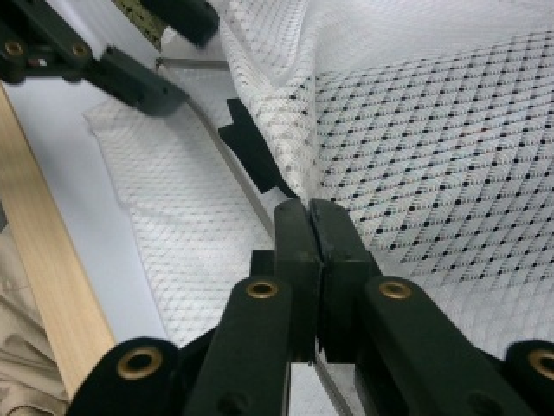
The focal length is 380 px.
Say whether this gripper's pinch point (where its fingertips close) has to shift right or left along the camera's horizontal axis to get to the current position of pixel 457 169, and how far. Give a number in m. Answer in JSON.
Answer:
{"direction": "right", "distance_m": 0.084}

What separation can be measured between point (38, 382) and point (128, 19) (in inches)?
12.48

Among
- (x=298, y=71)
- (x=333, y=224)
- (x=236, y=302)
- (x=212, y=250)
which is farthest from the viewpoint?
(x=212, y=250)

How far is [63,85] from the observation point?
326 mm

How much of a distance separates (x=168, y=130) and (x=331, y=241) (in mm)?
228

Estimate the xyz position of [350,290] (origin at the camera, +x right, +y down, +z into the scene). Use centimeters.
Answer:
(1.6, 1.8, 8.2)

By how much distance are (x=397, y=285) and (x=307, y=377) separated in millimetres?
140

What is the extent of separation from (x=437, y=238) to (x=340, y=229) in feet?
0.39

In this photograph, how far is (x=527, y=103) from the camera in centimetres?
19.7

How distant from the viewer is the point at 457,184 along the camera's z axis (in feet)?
0.63

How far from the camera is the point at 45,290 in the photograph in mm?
262

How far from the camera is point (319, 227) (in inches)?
3.87

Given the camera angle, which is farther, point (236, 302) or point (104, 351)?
point (104, 351)

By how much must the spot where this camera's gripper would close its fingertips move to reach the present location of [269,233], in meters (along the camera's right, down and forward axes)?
(-0.013, 0.009, 0.122)

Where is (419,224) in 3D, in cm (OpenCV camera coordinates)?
(7.2, 0.8, 19.0)

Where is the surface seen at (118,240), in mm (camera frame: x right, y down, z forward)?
(-106, 21, 251)

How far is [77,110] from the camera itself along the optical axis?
0.31 meters

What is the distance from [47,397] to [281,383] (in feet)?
1.01

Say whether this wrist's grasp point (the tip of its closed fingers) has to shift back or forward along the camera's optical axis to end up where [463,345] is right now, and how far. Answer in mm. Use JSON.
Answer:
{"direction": "back", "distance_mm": 53}

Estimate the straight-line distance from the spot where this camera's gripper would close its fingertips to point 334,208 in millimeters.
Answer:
12

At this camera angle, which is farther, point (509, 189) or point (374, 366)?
point (509, 189)

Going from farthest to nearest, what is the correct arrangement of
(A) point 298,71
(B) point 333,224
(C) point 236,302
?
(A) point 298,71 → (B) point 333,224 → (C) point 236,302

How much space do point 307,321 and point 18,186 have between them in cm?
31.3

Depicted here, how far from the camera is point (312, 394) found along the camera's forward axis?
19.2cm

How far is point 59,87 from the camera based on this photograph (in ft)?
1.07

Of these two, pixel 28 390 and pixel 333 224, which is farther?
pixel 28 390

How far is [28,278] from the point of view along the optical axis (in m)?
0.27
